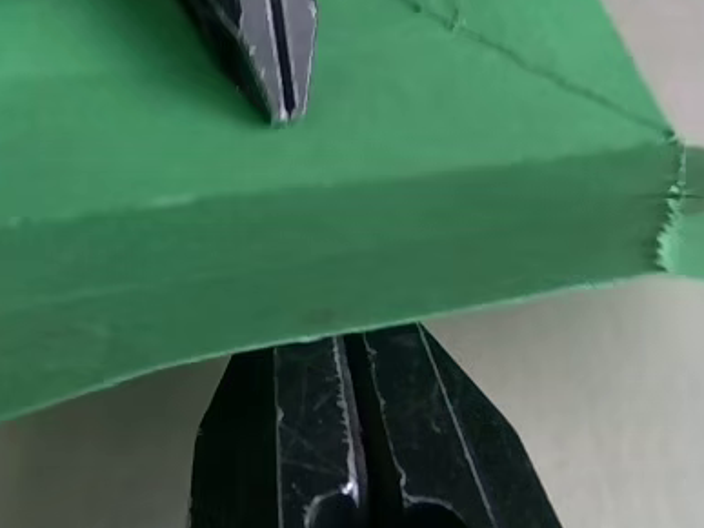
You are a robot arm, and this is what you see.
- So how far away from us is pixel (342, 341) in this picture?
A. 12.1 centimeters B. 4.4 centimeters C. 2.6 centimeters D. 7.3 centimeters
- D
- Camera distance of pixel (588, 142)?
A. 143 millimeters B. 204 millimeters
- A
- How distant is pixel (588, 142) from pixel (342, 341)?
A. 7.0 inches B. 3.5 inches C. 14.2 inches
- B
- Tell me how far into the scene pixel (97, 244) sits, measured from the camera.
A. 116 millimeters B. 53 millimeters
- A
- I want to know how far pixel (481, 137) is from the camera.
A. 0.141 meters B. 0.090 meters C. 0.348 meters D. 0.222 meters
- A
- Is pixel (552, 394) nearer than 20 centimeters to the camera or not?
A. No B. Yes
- B
